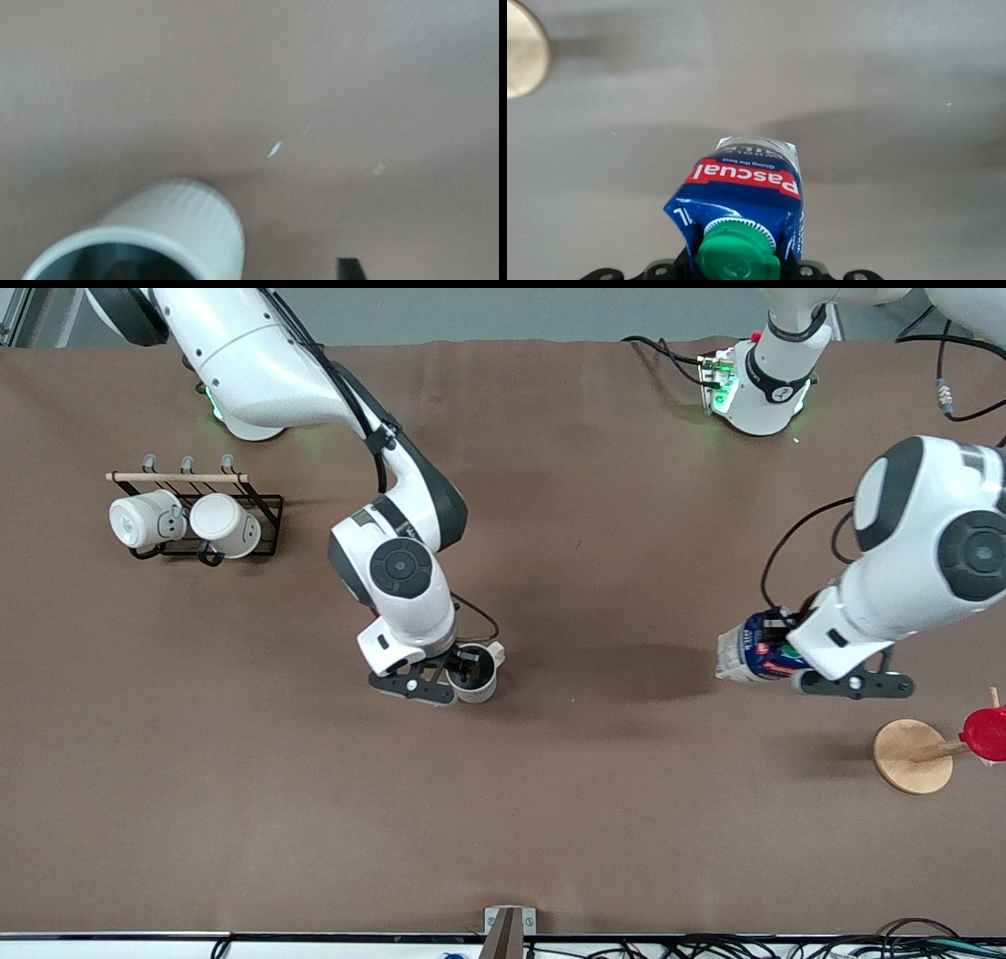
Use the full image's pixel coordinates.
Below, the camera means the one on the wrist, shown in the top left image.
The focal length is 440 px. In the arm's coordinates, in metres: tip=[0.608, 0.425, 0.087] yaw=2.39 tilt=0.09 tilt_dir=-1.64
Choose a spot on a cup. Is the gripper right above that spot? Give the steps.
Cup: pixel (184, 238)
Where the gripper would land: (255, 211)
Gap right in the picture ≈ -0.020 m
Gap up in the picture ≈ 0.013 m, ignoring height (the point only appears below the landing spot because of the viewpoint)
Picture right, in the arm's axes = (cos(yaw), sin(yaw)) = (cos(2.39), sin(2.39)) = (-0.731, 0.683)
Picture up, in the arm's axes = (-sin(yaw), cos(yaw)) = (-0.683, -0.731)
Move = gap right × picture right + gap up × picture up = -0.020 × (-0.731, 0.683) + 0.013 × (-0.683, -0.731) = (0.006, -0.023) m
Goal = tip + move = (0.608, 0.425) + (0.006, -0.023) = (0.614, 0.402) m
Length of the move = √(0.006² + (-0.023)²) = 0.024 m
Lined up (within 0.02 m)? 0.024 ≥ 0.02, so no
